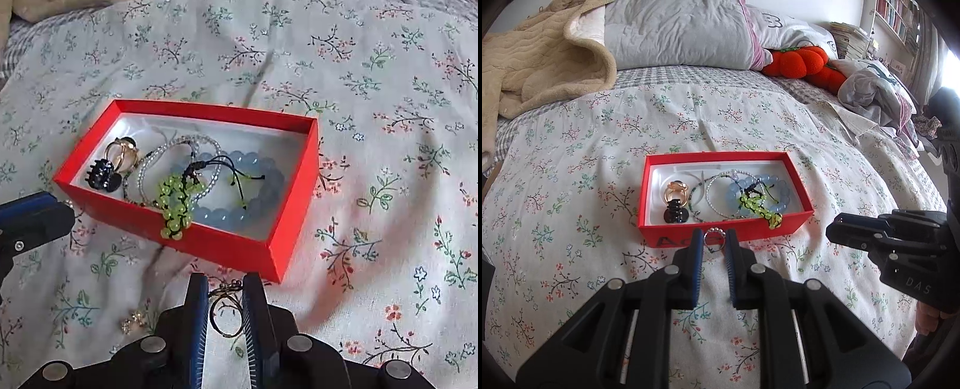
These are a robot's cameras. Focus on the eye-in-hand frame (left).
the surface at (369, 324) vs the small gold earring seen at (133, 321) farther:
the small gold earring seen at (133, 321)
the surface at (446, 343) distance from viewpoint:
156 millimetres
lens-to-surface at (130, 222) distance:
221 millimetres
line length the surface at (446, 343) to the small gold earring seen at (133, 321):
211 millimetres
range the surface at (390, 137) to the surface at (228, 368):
216 millimetres
